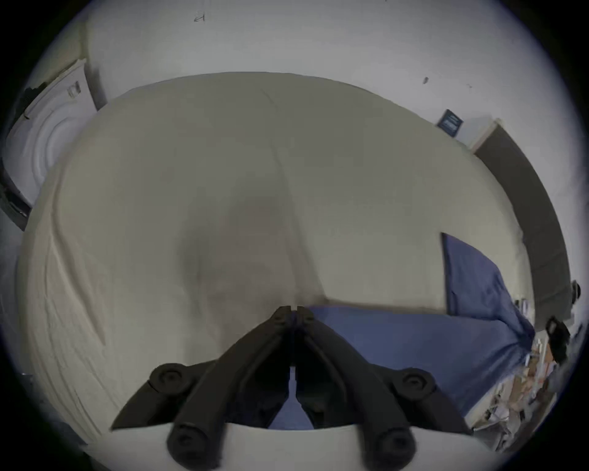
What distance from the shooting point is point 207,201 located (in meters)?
0.165

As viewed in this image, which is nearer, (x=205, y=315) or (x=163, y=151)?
(x=205, y=315)

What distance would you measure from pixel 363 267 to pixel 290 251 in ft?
0.243

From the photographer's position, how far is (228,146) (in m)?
0.208

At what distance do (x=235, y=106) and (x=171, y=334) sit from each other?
1.255 feet

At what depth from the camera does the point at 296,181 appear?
0.193 metres

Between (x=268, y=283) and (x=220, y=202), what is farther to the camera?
(x=220, y=202)

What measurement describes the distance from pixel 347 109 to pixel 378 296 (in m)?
0.418

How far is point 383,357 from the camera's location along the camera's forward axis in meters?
0.127

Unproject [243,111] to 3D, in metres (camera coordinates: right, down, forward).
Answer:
(-0.097, -0.235, 0.263)

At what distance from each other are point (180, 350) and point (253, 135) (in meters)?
0.275

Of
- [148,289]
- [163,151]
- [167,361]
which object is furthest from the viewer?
[163,151]

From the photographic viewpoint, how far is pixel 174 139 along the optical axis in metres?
0.206

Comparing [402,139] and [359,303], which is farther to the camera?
[402,139]

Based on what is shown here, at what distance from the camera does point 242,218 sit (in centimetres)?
16.3

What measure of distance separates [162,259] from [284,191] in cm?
14.3

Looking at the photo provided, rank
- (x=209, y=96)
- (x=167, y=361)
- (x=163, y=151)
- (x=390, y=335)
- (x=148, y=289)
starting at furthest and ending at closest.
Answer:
1. (x=209, y=96)
2. (x=163, y=151)
3. (x=390, y=335)
4. (x=148, y=289)
5. (x=167, y=361)

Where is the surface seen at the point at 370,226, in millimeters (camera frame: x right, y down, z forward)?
(85, -11, 184)

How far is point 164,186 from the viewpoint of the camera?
0.165 meters

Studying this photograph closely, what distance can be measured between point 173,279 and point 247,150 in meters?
0.178

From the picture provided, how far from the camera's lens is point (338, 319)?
0.447 ft

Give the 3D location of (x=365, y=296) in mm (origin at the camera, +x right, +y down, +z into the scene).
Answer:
(67, 57, 149)

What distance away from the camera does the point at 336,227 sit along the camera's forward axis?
6.89 inches
